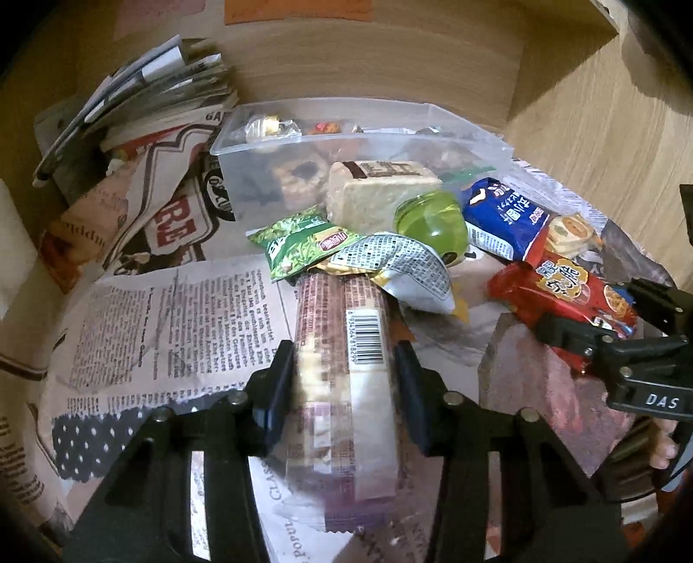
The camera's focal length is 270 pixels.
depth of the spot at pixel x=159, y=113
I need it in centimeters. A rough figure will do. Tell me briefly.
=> The depth of the spot at pixel x=159, y=113 is 20 centimeters.
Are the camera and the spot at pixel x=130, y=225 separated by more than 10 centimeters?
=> Yep.
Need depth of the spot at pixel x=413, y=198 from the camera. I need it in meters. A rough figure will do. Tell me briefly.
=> Along the camera's viewing axis, the spot at pixel x=413, y=198 is 0.16 meters out.
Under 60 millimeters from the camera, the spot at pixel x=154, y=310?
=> Nope.
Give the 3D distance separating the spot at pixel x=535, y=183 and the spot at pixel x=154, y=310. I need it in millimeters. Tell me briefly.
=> The spot at pixel x=535, y=183 and the spot at pixel x=154, y=310 are 492 millimeters apart.
